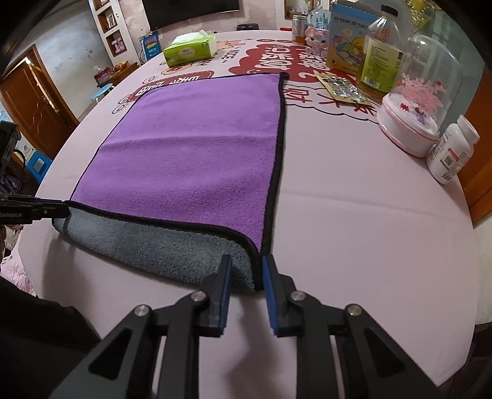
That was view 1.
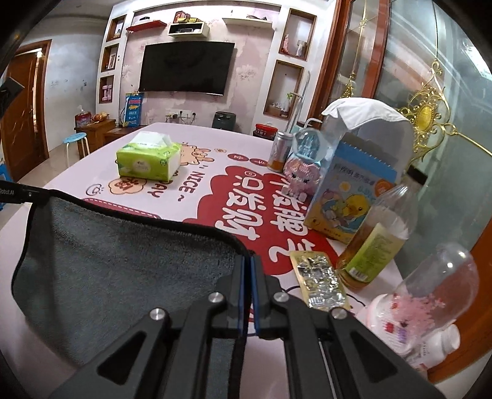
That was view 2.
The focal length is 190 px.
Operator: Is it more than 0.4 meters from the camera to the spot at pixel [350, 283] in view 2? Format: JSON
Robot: {"estimate": false}
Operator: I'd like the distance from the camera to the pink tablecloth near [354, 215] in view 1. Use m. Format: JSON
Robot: {"estimate_m": 0.154}
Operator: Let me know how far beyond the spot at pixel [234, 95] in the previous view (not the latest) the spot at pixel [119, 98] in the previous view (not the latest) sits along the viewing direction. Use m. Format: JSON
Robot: {"estimate_m": 0.096}
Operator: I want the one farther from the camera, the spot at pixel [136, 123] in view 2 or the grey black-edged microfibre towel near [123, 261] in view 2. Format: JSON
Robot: {"estimate": "spot at pixel [136, 123] in view 2"}
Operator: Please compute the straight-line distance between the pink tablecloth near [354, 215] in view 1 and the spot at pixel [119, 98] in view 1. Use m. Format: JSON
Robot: {"estimate_m": 0.563}
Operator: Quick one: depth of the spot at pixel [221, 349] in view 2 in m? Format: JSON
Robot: {"estimate_m": 0.118}
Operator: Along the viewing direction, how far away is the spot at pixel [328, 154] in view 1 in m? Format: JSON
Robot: {"estimate_m": 0.187}
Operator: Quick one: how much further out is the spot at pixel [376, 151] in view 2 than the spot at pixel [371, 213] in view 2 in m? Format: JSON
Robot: {"estimate_m": 0.035}
